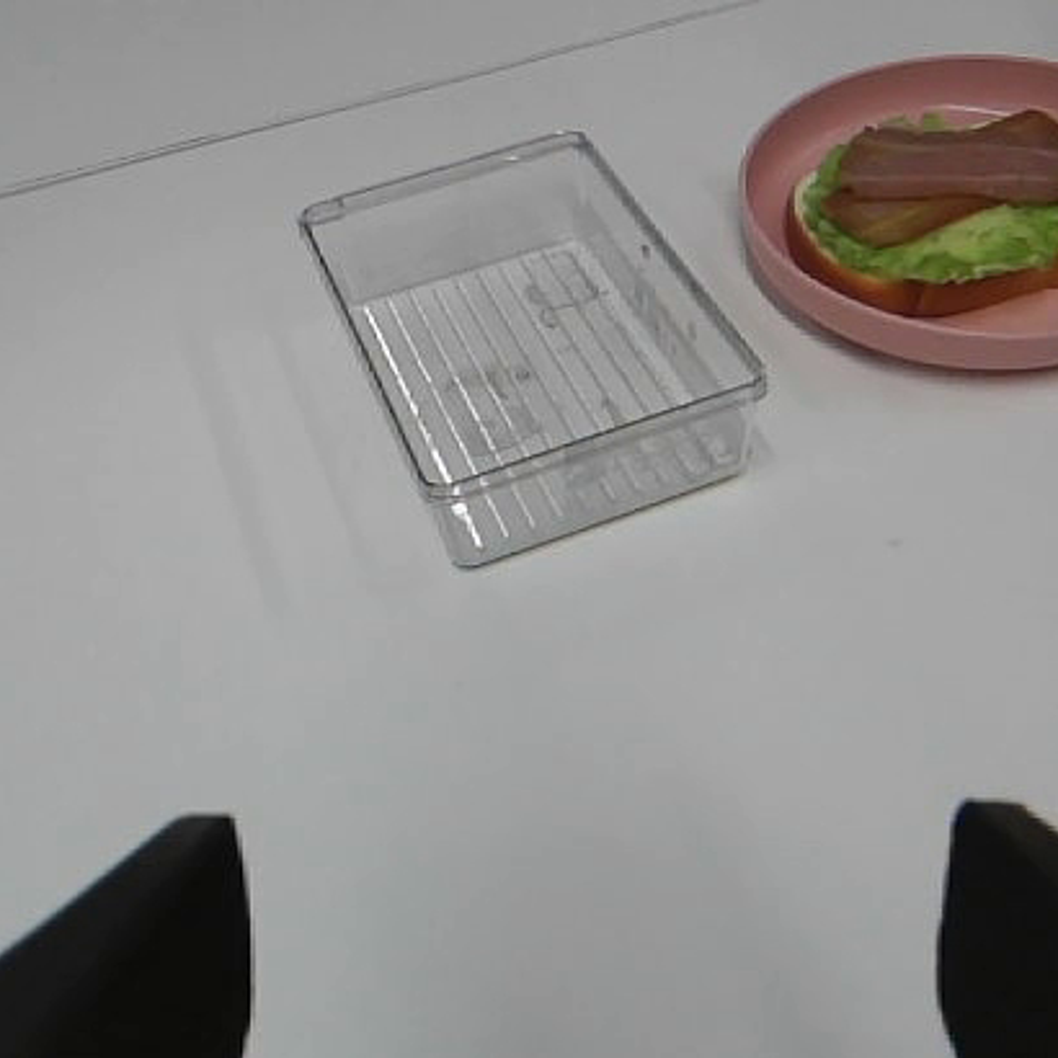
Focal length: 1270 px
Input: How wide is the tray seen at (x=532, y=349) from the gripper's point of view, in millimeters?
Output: 136 mm.
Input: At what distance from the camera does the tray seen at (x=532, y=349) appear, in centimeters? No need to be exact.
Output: 55 cm.
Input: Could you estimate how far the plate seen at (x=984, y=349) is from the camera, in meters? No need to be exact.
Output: 0.50 m.
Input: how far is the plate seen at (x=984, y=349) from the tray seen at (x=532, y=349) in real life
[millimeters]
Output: 187 mm.
